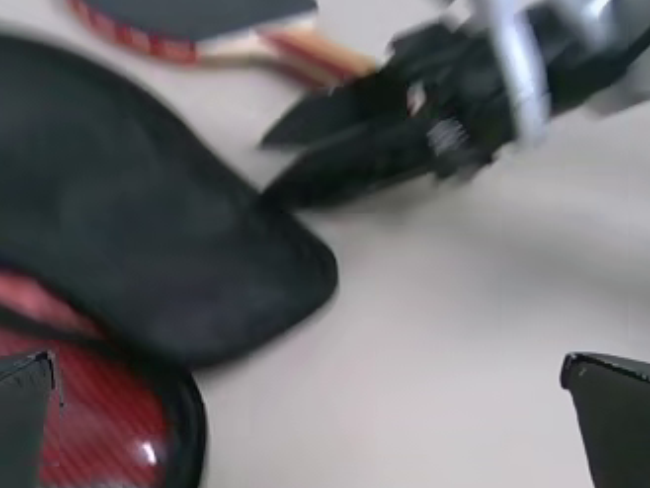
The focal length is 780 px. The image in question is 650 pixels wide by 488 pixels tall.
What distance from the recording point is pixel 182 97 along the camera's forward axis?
44.0cm

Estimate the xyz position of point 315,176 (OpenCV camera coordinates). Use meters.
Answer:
(-0.005, -0.029, 0.349)

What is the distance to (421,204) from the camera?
15.61 inches

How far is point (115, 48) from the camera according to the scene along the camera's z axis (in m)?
0.468

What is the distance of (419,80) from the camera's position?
1.115 ft

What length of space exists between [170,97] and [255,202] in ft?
0.387

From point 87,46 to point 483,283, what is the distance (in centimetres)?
27.2

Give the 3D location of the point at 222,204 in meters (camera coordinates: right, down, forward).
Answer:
(-0.045, -0.017, 0.347)

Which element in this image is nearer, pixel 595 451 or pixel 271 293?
pixel 595 451

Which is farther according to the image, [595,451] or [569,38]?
[569,38]

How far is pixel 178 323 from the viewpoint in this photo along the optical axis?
283mm

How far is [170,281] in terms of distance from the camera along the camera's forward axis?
11.75 inches

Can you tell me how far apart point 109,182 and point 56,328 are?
3.54 inches

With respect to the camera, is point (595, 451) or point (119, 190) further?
point (119, 190)

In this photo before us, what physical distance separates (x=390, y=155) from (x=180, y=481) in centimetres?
17.0

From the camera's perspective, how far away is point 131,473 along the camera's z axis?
0.768 ft

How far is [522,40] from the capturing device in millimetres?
313
